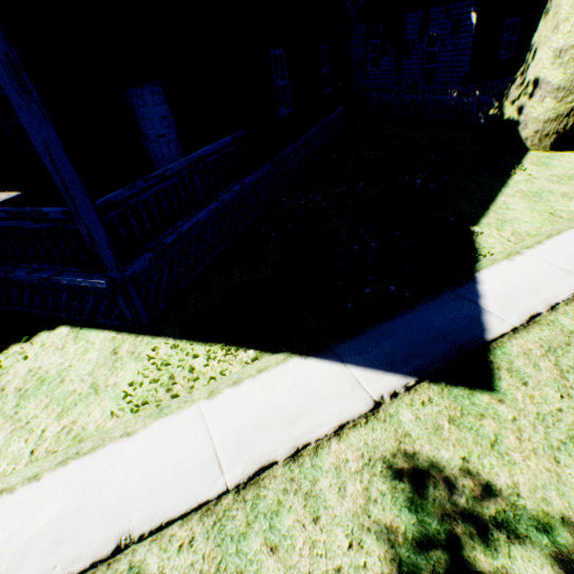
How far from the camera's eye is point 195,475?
3.36 metres

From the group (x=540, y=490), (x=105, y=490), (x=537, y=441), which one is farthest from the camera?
(x=105, y=490)

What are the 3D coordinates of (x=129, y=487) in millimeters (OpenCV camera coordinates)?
(-1552, 1985, 3381)

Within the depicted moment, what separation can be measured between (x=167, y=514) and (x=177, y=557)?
39cm

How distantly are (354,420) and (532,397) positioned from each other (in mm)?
1912

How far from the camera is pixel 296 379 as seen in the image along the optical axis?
4.16 meters

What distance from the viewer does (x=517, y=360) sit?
12.6ft

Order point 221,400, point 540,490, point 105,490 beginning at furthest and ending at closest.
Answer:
point 221,400 > point 105,490 > point 540,490

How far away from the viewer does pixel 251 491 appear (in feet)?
10.3

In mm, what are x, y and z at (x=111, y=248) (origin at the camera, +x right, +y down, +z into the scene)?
(-2451, -539, 4884)

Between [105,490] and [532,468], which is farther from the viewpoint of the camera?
[105,490]

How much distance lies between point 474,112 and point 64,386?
1652 cm

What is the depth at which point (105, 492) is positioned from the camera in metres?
3.38

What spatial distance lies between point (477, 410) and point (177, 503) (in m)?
3.13

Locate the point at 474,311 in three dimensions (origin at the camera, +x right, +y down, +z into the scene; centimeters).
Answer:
(269, 35, 467)

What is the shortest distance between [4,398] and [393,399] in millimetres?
5215

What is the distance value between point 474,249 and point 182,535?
20.3ft

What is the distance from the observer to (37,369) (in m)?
5.26

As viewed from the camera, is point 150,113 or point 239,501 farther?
point 150,113

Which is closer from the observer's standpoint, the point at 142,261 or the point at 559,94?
the point at 142,261

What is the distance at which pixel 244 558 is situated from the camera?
8.88ft

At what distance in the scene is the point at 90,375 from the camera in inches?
195

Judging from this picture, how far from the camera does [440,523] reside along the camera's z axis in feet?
8.73
